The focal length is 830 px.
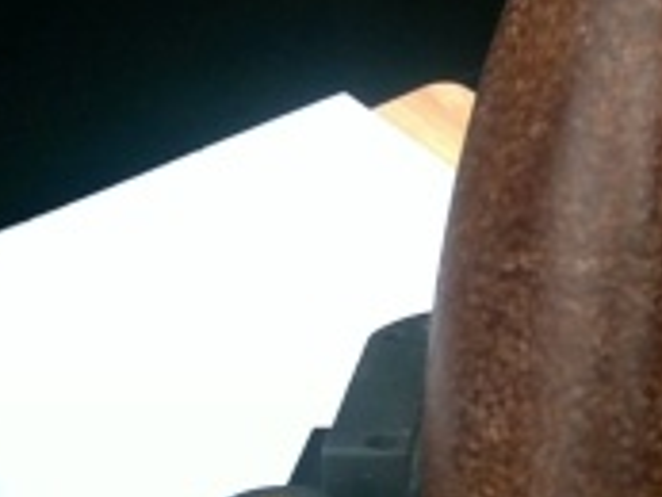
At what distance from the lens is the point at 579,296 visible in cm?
5.8

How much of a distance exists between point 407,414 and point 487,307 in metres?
0.024

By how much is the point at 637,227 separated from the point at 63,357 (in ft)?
1.552

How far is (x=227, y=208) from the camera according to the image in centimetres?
58.2

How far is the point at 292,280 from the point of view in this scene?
0.518 m

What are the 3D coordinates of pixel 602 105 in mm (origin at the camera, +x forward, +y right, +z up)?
(60, 20, 11)

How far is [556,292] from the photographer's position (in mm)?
59

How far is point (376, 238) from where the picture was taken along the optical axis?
1.758 ft

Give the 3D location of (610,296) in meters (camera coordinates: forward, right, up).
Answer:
(0.057, 0.020, -0.003)

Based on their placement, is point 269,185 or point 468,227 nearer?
point 468,227

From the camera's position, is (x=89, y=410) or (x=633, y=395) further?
(x=89, y=410)

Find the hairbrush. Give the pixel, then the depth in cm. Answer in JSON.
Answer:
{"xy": [564, 365], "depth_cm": 5.7}

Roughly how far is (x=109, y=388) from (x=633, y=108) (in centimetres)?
44.4

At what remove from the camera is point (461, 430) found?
6.2 cm

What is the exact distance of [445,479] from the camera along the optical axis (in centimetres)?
6.3

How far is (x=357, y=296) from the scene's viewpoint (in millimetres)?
497

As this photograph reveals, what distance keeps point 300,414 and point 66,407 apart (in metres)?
0.125

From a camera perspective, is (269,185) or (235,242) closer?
(235,242)
